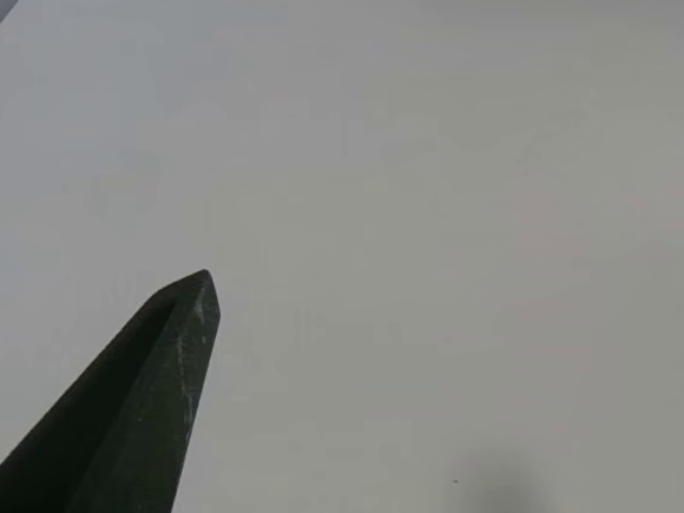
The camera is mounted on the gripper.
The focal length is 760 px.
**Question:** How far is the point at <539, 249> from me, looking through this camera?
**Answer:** 25.5 centimeters

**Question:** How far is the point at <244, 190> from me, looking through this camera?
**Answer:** 29.9 centimeters

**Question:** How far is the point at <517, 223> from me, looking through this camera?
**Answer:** 26.7 centimeters

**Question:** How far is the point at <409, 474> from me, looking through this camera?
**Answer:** 20.0 centimeters

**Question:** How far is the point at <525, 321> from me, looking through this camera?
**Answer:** 23.3 centimeters

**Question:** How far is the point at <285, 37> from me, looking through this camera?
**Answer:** 38.3 centimeters

